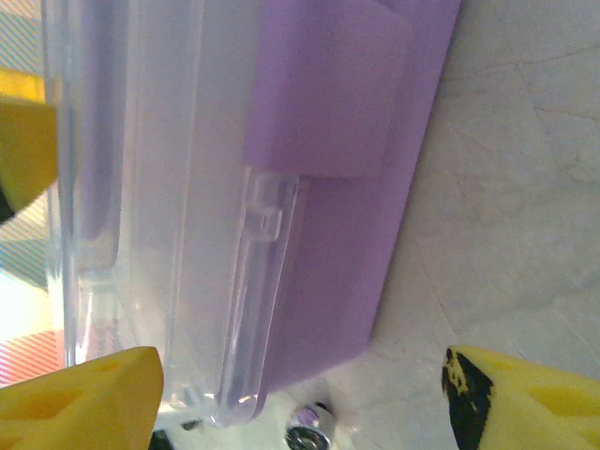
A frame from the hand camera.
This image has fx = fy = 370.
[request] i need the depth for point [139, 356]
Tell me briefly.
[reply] Approximately 8.2 centimeters.
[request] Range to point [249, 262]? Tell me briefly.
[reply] About 12.7 centimeters.
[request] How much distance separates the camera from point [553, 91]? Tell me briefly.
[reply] Close to 11.9 centimeters.
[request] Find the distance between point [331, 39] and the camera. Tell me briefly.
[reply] It's 11.5 centimeters away.
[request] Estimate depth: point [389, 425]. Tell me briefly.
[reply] Depth: 18.1 centimeters.
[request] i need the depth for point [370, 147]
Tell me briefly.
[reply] 14.0 centimeters.
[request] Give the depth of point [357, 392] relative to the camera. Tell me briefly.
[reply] Its depth is about 19.8 centimeters.
